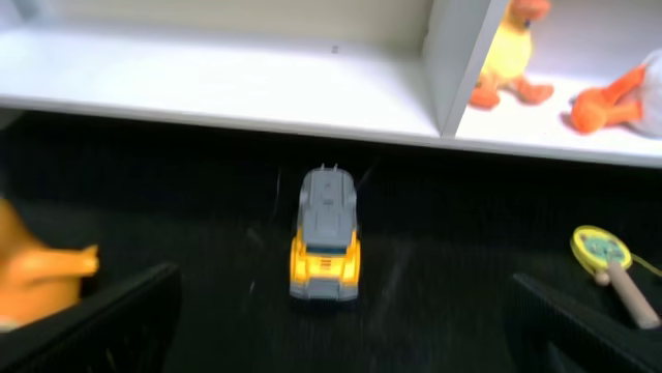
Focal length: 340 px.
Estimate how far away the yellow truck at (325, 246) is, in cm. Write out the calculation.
Physical size: about 11.1 cm
Edge pixels: (323, 299), (330, 169)
Apparent size = sqrt((330 - 323)^2 + (299 - 169)^2) = 130 px
Distance from the camera = focal length * physical size / apparent size = 340 * 11.1 / 130 = 29.0 cm
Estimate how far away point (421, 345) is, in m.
0.27
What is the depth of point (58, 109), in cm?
33.1
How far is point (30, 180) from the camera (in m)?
0.38
